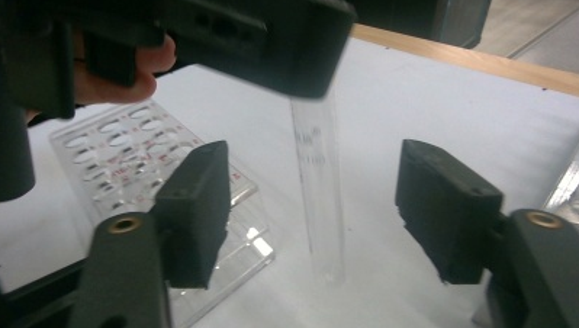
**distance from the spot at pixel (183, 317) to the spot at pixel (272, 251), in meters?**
Approximately 0.068 m.

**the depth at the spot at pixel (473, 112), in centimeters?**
Its depth is about 32.0 cm.

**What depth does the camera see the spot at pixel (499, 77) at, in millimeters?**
Close to 365 mm.

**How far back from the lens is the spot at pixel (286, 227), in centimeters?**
Around 23.7 cm.

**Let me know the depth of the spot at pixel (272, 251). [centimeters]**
22.1 cm, roughly.

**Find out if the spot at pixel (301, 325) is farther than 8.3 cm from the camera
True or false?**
True

